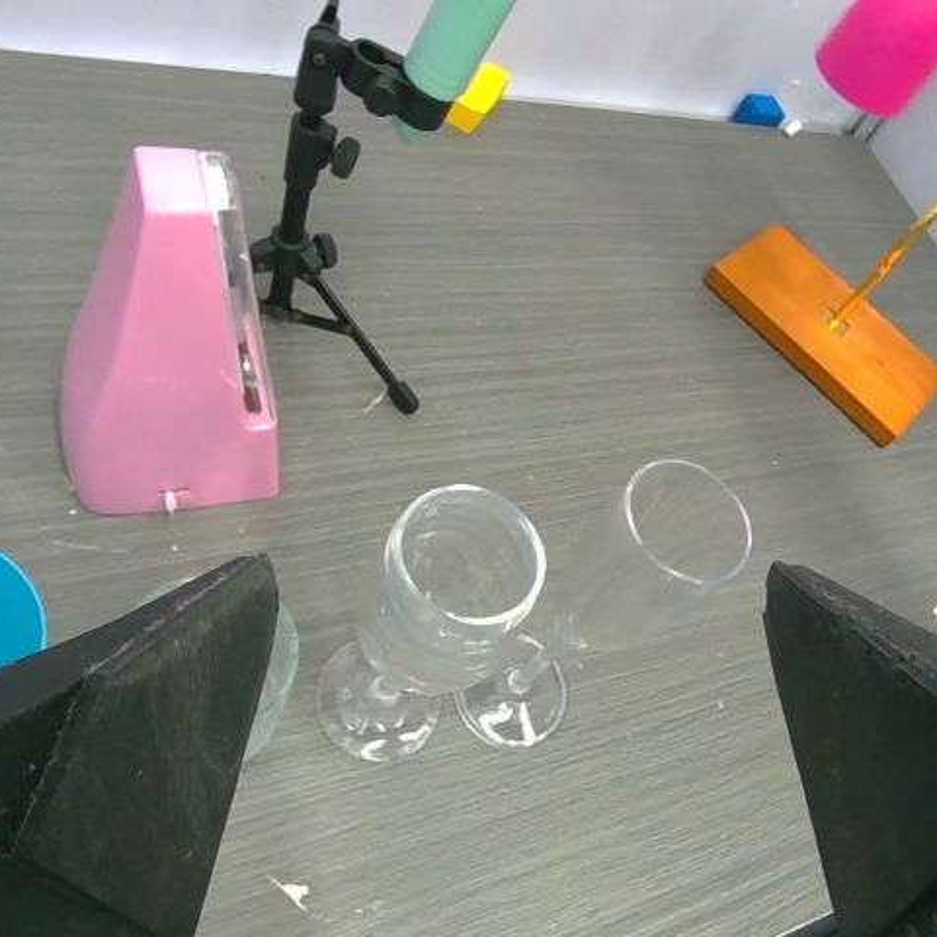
**Question:** If this photo were flipped top-to-bottom, on which side would the pink wedge-shaped box at 168,395 appear, right or left?
**Answer:** left

**Question:** Hit the pink wedge-shaped box at 168,395 from its right side, as seen in the image: would it move toward the picture's middle?
**Answer:** no

